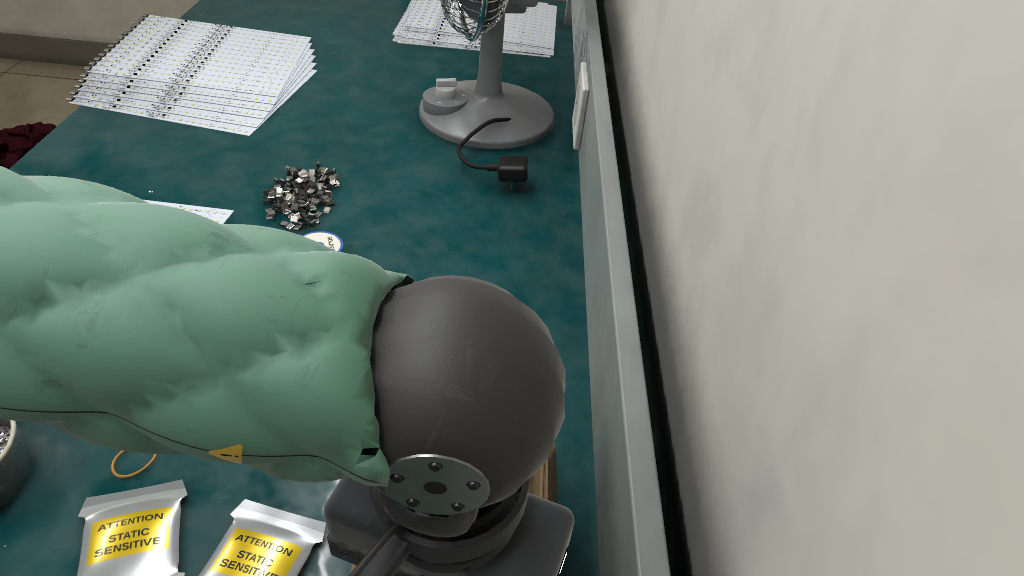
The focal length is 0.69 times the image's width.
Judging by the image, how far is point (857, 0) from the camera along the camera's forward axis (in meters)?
0.298

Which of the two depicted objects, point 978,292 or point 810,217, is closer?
point 978,292

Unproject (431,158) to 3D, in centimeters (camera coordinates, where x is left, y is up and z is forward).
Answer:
(11.4, 18.3, 101.4)

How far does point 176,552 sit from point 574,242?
545 mm

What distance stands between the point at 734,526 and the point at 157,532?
0.423m

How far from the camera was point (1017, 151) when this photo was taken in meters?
0.196

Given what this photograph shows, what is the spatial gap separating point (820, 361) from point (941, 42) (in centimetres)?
13.0

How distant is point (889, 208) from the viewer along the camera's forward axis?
25.8 cm

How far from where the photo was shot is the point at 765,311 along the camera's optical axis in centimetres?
36.8

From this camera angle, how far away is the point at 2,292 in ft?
0.693

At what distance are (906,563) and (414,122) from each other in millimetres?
967

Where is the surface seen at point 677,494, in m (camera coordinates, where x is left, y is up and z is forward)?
(-0.115, -0.144, 0.499)

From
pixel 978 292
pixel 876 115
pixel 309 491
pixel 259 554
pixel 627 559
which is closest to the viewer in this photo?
pixel 978 292

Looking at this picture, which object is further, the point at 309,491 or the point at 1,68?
the point at 1,68

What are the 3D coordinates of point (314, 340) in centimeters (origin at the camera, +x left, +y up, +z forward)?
(6.3, -1.7, 22.9)

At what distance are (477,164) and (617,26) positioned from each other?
293 millimetres

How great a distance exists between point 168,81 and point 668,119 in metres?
0.816

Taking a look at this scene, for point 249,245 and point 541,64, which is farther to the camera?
point 541,64

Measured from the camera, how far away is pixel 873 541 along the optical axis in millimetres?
248

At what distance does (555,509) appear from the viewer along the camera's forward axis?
0.336 metres

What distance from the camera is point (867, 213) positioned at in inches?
10.77

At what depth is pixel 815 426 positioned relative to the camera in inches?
11.82

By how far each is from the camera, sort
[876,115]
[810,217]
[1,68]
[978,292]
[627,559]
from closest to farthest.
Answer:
[978,292]
[876,115]
[810,217]
[627,559]
[1,68]
